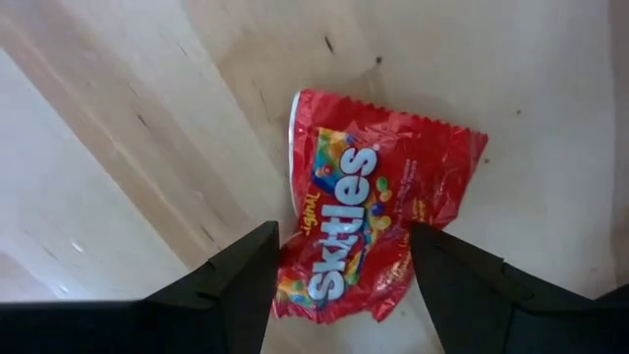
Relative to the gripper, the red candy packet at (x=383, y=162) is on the right.
